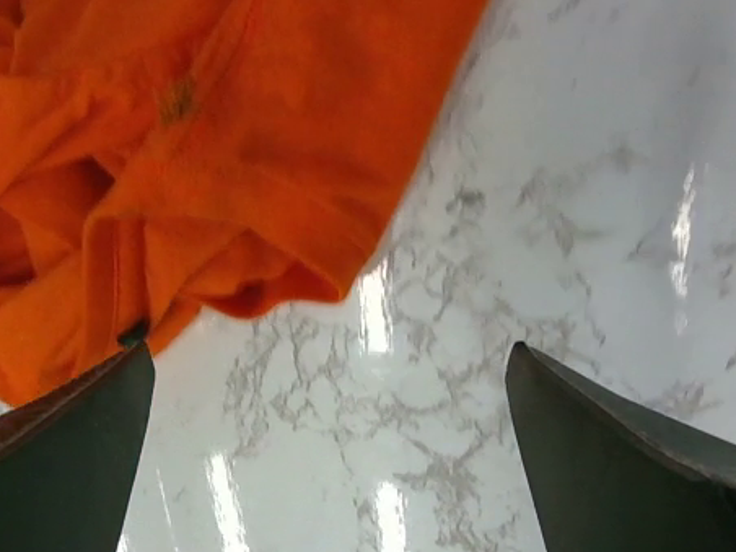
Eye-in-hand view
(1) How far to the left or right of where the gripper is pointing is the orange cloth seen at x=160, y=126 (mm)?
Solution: left by 51 mm
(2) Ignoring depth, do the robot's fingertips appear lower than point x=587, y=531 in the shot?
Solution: no
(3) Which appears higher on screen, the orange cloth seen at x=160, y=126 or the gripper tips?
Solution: the orange cloth seen at x=160, y=126
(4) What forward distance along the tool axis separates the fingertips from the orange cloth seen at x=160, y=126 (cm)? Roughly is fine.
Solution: 8 cm
